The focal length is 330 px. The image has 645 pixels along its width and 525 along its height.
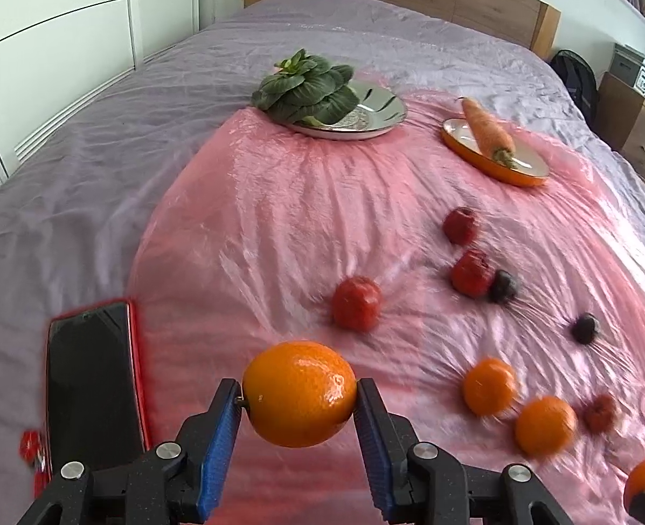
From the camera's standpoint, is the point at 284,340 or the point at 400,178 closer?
the point at 284,340

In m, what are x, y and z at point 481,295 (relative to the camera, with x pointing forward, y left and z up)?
(0.236, -0.125, -0.022)

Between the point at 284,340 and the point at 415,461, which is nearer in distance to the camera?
the point at 415,461

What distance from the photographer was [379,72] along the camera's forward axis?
0.57m

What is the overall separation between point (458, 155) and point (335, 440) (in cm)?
38.0

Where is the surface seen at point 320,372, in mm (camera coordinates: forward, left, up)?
(102, 0, -35)

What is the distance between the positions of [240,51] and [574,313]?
0.72 metres

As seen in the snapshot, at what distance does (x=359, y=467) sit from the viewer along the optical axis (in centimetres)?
14.5

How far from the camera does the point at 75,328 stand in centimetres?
17.8

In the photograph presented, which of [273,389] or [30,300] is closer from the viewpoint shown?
[273,389]

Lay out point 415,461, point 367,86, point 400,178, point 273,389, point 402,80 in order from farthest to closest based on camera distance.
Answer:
point 402,80, point 367,86, point 400,178, point 273,389, point 415,461

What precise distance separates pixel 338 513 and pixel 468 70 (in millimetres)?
1066

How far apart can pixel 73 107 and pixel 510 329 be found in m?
1.13

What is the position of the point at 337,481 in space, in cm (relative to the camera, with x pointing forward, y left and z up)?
(13.9, -0.9, -10.8)

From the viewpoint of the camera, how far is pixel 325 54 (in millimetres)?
622

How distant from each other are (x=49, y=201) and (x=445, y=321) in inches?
14.54

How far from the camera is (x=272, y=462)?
14.3cm

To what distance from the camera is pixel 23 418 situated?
13.0 centimetres

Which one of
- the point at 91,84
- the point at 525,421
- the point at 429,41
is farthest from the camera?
the point at 429,41

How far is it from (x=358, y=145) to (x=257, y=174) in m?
0.14

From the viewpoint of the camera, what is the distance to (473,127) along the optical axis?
0.42 metres

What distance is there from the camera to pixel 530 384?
0.19 m

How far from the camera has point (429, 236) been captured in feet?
0.87
